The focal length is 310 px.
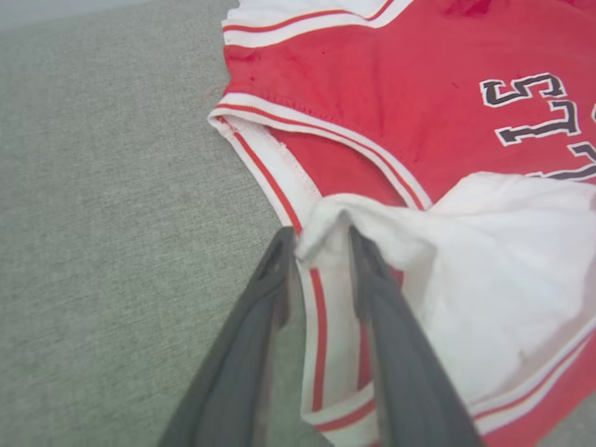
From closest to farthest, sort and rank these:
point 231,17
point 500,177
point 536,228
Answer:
point 536,228 < point 500,177 < point 231,17

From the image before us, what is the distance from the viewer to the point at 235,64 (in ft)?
0.621

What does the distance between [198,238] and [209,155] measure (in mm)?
47

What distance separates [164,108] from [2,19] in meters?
0.212

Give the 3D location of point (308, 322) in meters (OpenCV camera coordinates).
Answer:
(0.005, 0.040, 0.124)

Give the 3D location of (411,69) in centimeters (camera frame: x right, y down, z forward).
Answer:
(7.4, -10.1, 18.9)

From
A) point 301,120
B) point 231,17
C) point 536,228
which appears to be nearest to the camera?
point 536,228

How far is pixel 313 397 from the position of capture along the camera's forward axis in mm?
114

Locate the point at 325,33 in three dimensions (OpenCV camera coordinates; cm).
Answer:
(1.8, -12.5, 19.4)

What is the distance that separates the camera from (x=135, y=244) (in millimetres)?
144

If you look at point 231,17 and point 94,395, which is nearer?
point 94,395

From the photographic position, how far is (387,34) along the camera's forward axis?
0.205 meters

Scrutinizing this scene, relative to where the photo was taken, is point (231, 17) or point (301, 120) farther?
point (231, 17)

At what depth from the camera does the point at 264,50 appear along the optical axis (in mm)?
192

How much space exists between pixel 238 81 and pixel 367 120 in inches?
3.02

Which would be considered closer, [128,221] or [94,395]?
[94,395]

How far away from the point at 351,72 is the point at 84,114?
0.158m

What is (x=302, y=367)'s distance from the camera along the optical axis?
120mm

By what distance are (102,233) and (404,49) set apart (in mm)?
209

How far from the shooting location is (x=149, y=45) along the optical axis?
0.706 ft

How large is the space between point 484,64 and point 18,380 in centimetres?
29.6

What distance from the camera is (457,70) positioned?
0.621 feet

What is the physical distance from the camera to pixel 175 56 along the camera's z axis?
0.677 feet
